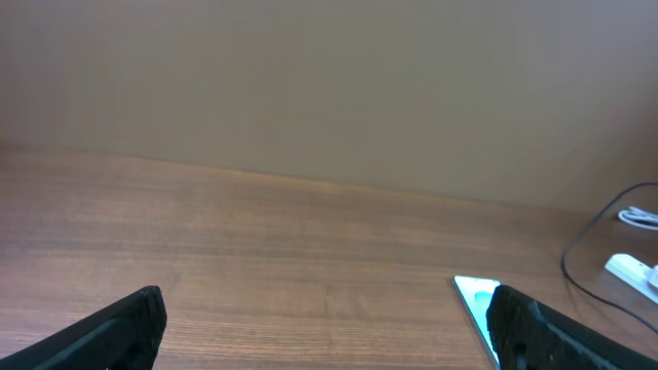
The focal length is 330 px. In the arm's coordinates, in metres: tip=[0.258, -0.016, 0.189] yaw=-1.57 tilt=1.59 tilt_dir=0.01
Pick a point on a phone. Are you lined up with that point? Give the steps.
Phone: pixel (476, 288)
Spot straight below the gripper: below the image
Error right in the image ≈ 0.230 m
Error up in the image ≈ 0.263 m
Image right, in the arm's axes = (cos(yaw), sin(yaw)) = (cos(-1.57), sin(-1.57)) = (0.001, -1.000)
Image up, in the arm's axes = (-sin(yaw), cos(yaw)) = (1.000, 0.001)
Move = error right × image right + error up × image up = 0.230 × (0.001, -1.000) + 0.263 × (1.000, 0.001) = (0.263, -0.230) m
New position = tip + move = (0.258, -0.016) + (0.263, -0.230) = (0.521, -0.246) m
Length of the move = √(0.263² + (-0.230)²) = 0.349 m
Lined up (within 0.02 m)? 0.349 ≥ 0.02, so no
